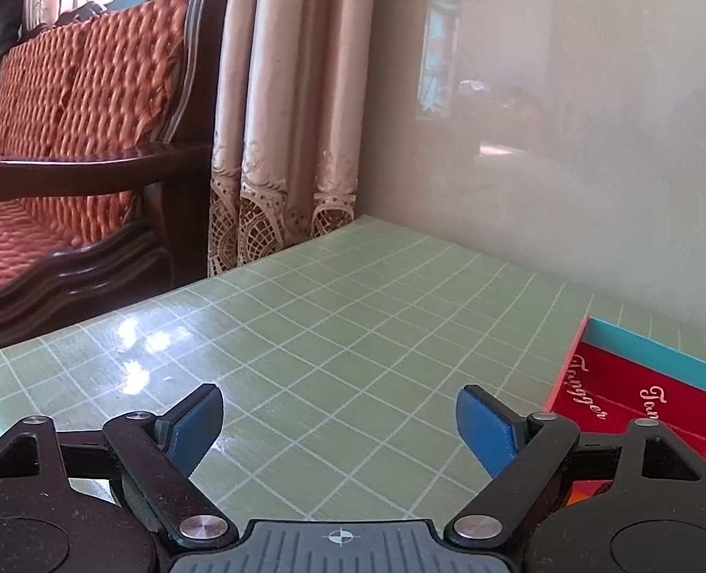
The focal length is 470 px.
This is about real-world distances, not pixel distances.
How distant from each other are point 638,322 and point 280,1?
0.573 metres

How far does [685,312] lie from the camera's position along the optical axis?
0.468m

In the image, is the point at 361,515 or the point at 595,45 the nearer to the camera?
the point at 361,515

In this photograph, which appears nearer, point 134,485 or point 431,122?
point 134,485

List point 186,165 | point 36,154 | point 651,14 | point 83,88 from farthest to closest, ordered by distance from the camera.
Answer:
point 36,154
point 83,88
point 186,165
point 651,14

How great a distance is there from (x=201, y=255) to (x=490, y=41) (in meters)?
0.542

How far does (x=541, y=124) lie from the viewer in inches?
20.56

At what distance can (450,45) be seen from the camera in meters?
0.557

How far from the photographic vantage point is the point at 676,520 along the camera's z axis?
5.4 cm

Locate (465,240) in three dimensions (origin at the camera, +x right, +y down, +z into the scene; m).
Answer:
(0.154, -0.063, 0.624)

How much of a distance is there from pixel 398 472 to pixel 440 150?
0.479 m

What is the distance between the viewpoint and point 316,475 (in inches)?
9.02

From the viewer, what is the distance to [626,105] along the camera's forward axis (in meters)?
0.452

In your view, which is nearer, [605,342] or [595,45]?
[605,342]

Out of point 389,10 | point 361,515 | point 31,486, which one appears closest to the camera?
point 31,486

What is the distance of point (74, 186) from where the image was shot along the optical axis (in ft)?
1.690

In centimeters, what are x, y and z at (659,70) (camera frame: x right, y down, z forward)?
(35.9, -24.8, 41.4)

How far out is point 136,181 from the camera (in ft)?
1.967

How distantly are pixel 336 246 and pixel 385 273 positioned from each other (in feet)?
0.262

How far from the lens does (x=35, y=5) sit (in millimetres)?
1245

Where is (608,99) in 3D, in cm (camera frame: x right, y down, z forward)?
(30.6, -22.0, 46.3)

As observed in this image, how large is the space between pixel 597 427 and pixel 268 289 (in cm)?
29.0

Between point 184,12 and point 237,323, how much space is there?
23.57 inches
